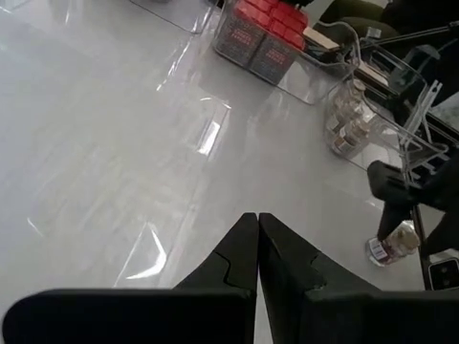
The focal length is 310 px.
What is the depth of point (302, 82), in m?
0.61
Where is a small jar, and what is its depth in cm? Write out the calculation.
Pixel: (385, 251)
Endpoints: (369, 258), (415, 233)
Apparent size = sqrt((415 - 369)^2 + (258 - 233)^2) = 52 px
Physical size ≈ 7.0 cm
Distance = focal length * physical size / apparent size = 310 * 7.0 / 52 = 41.7 cm
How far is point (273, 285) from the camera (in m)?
0.08
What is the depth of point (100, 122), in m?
0.36
